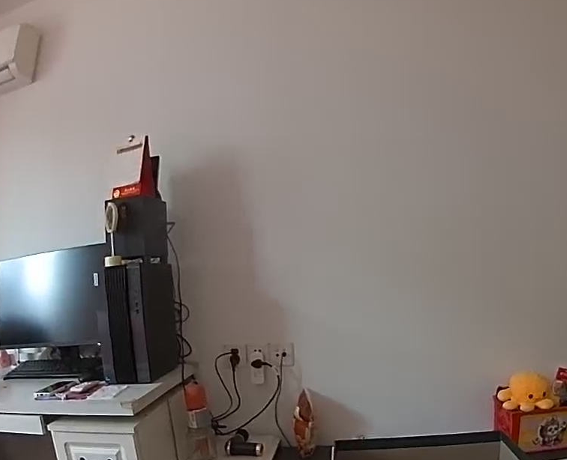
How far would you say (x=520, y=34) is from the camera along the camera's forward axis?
5.353 ft

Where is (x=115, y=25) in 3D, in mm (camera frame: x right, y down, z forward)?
(-781, -966, 1882)

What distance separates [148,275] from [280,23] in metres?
1.108

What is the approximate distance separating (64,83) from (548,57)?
6.770 ft

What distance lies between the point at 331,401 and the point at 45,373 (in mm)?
1079

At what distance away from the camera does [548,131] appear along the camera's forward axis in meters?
1.569

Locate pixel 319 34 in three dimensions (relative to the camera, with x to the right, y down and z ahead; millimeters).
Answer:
(117, -789, 1732)

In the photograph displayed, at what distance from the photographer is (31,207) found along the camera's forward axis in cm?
182.9

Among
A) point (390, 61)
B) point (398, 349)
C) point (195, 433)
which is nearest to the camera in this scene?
point (195, 433)

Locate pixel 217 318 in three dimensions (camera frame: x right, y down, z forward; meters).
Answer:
(-0.243, 0.314, 1.645)

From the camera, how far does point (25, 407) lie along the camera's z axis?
3.762ft

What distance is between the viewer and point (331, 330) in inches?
62.39

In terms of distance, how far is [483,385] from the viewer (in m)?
1.487

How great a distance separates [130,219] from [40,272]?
1.645 ft

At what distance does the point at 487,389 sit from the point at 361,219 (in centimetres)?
77.1

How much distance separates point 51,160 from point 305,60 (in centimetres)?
113.2

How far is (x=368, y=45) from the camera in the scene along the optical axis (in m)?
1.701

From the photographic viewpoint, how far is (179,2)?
1.845 metres

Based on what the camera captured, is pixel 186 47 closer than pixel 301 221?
No

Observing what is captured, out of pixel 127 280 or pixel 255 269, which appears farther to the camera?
pixel 255 269

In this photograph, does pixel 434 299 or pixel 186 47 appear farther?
pixel 186 47

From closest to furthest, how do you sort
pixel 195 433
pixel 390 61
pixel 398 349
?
pixel 195 433, pixel 398 349, pixel 390 61

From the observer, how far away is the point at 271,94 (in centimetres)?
172.3
